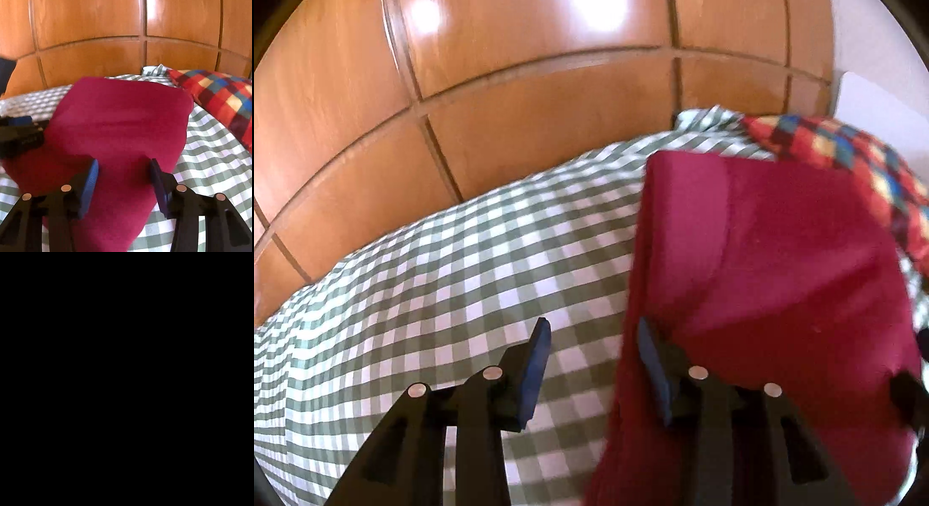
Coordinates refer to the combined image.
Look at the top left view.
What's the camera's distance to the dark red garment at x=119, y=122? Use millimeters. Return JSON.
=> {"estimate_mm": 162}
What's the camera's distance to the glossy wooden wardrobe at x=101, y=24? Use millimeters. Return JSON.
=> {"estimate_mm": 367}
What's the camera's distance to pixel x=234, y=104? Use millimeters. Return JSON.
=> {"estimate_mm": 223}
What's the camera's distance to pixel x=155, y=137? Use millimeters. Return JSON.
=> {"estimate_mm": 145}
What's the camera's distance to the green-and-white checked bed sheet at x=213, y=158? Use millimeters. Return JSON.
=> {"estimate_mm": 180}
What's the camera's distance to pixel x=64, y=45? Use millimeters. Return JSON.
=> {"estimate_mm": 386}
